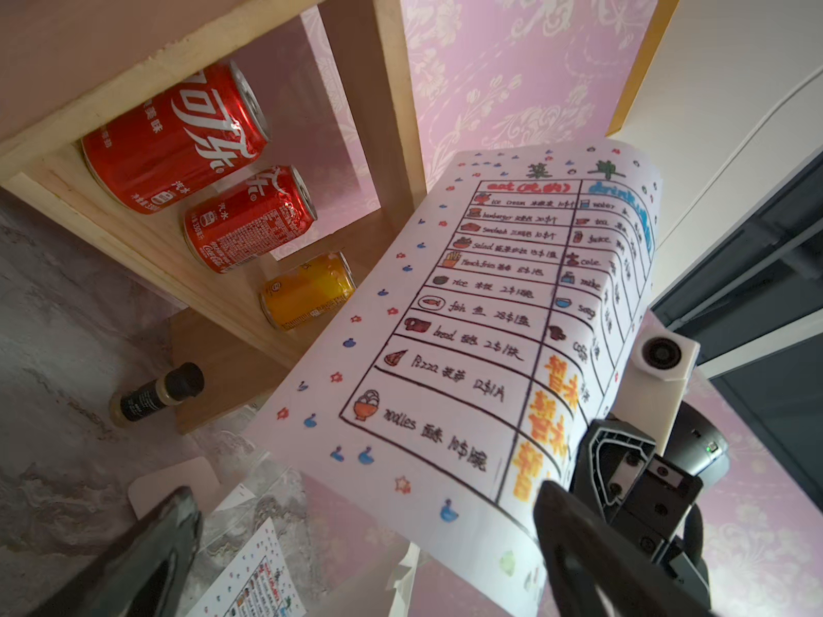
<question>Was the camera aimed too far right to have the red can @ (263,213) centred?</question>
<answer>yes</answer>
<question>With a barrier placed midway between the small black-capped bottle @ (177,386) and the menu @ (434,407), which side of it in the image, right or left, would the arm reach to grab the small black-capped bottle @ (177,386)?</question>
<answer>left</answer>
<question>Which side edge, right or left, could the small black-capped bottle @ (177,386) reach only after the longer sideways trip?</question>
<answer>right</answer>
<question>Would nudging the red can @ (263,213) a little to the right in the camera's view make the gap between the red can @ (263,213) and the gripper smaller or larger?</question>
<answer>smaller</answer>
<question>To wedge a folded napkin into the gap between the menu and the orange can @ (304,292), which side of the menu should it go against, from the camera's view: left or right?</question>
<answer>left</answer>
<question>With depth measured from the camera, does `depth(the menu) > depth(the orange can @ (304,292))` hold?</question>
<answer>no</answer>
